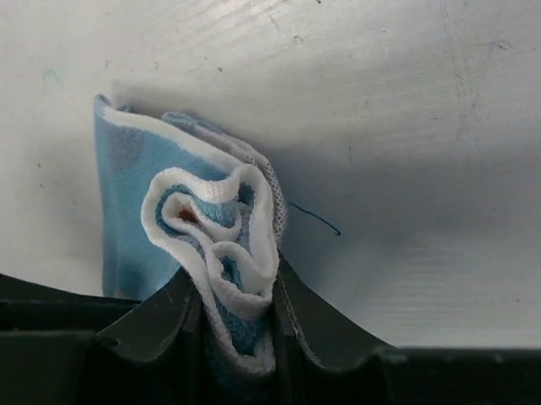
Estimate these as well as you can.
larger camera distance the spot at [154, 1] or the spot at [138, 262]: The spot at [138, 262].
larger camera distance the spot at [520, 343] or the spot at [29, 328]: The spot at [29, 328].
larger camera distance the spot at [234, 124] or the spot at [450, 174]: The spot at [234, 124].
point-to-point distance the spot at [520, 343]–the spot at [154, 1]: 7 inches.
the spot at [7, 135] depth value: 11 inches.
